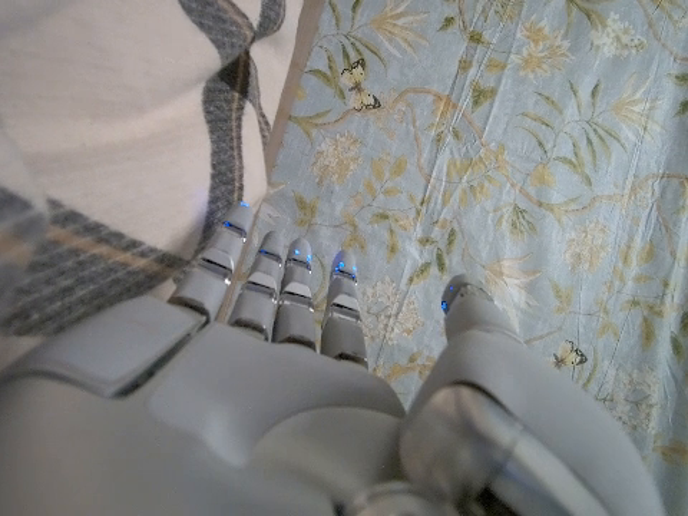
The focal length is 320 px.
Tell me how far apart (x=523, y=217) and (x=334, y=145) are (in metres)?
0.33

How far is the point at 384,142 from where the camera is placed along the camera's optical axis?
52.9 cm

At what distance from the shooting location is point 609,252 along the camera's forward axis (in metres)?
0.55

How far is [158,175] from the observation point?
0.15m

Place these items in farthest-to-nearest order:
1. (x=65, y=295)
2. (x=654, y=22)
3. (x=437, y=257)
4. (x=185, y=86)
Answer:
(x=654, y=22)
(x=437, y=257)
(x=185, y=86)
(x=65, y=295)

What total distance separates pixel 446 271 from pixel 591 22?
48.5 centimetres

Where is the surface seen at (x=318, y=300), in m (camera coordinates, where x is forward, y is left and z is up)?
(0.488, 0.040, -0.061)

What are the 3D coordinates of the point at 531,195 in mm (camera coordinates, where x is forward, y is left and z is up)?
(546, -305, 94)

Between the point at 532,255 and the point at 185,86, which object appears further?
the point at 532,255

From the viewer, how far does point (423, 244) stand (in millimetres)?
518

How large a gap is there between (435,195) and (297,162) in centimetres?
22.7

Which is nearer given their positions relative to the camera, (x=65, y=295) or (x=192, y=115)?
(x=65, y=295)

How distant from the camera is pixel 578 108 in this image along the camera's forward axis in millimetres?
573

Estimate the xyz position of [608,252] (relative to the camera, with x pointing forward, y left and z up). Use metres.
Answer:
(0.549, -0.431, 0.007)

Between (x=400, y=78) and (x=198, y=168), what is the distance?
465mm

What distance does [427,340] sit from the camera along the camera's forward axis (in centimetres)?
50.0

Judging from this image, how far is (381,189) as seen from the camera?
20.45 inches

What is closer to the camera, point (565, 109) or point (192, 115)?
point (192, 115)

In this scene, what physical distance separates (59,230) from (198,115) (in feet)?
0.38

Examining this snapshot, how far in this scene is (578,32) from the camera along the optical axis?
23.21 inches

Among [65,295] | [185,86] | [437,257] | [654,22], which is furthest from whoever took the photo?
[654,22]

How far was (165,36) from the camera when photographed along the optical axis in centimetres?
15.1

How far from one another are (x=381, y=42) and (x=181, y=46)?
47.4cm
